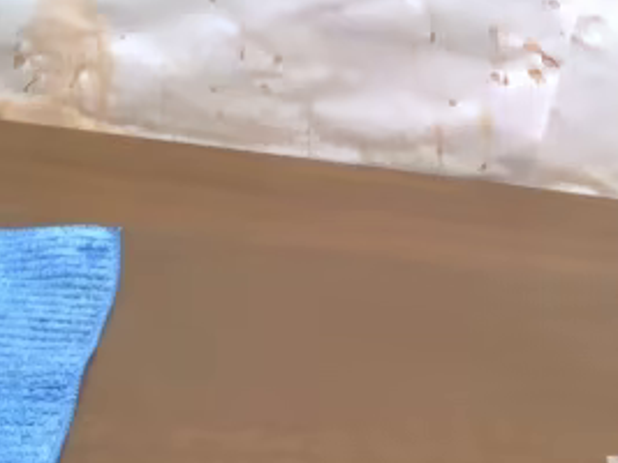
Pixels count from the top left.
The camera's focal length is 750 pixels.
- How far does the point at (x=343, y=17) lie from the point of view of this shot?
- 58.4cm
- If I'm looking through this camera, how far away is the point at (x=540, y=309)?
- 48.1cm
- farther from camera: the point at (x=431, y=431) or the point at (x=193, y=68)?
- the point at (x=193, y=68)
- the camera and the point at (x=107, y=38) less than 100cm apart? Return a boolean.
- true
